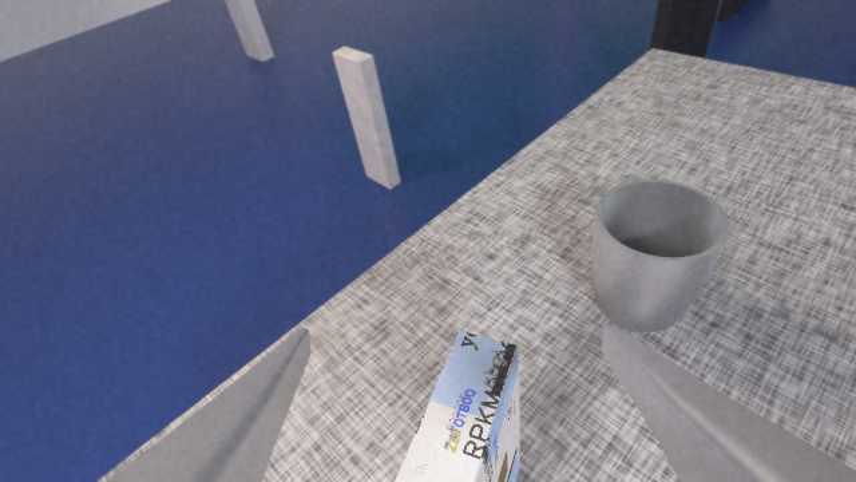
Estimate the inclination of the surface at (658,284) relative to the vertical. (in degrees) 2 deg.
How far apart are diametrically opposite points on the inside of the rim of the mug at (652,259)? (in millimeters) 78 mm.
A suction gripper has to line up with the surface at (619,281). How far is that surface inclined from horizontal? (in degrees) 87 deg.
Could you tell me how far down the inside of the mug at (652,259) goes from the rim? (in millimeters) 83 mm.
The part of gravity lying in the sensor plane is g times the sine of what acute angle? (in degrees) 46 deg.
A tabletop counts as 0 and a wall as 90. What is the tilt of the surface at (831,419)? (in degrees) 0 deg.
